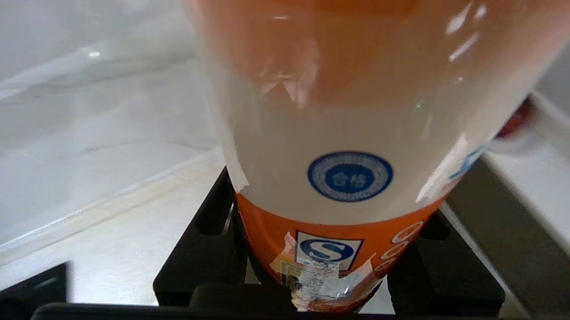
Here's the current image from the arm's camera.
Given the point at [26, 141] and the point at [155, 197], return the one farther from the camera.
A: the point at [155, 197] B: the point at [26, 141]
A
Any idea how far the point at [119, 254] is from the point at [155, 197]?
A: 0.066 m B: 0.228 m C: 0.035 m D: 0.122 m
D
need distance the point at [154, 75] to the point at [26, 141]
A: 0.193 m B: 0.098 m
A
